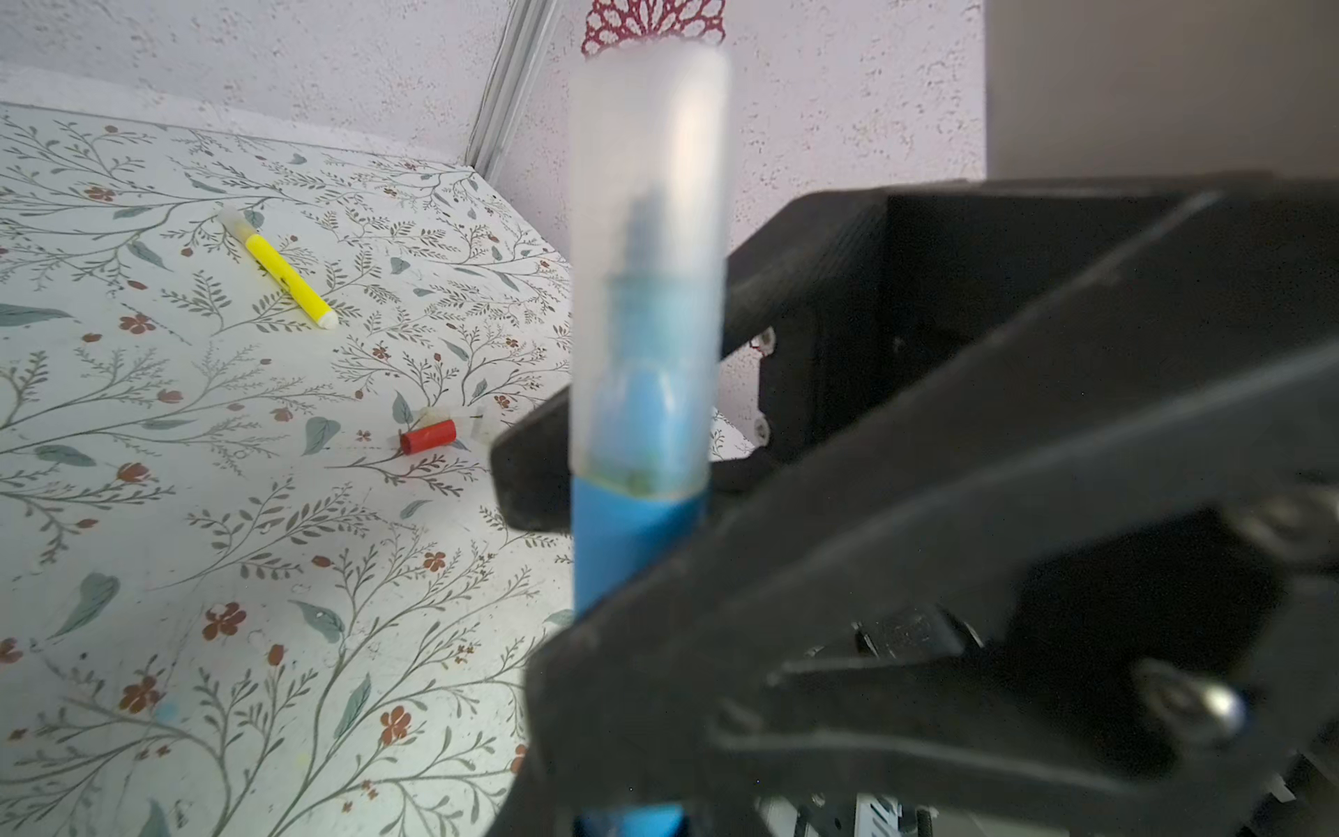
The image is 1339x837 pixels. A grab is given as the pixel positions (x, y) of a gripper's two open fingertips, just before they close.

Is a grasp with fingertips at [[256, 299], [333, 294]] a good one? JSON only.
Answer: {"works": true}

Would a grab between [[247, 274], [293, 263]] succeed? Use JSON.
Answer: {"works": true}

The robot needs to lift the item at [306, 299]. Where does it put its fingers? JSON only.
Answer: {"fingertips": [[262, 296], [306, 274]]}

